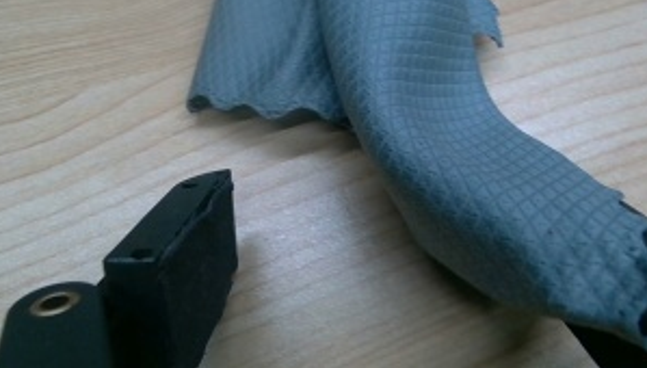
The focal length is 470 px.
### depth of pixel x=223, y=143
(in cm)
Its depth is about 12.3 centimeters.

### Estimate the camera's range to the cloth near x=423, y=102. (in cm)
Estimated at 9.3 centimeters.

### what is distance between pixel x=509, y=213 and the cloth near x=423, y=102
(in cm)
3.1 centimeters or so.

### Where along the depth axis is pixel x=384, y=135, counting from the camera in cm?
Roughly 8.6 centimeters.

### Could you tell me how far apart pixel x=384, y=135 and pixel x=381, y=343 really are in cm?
About 4.4 centimeters.

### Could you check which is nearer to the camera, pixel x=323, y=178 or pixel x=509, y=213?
Looks like pixel x=509, y=213.

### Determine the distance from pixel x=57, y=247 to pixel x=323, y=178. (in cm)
Around 6.4 centimeters, point to point.

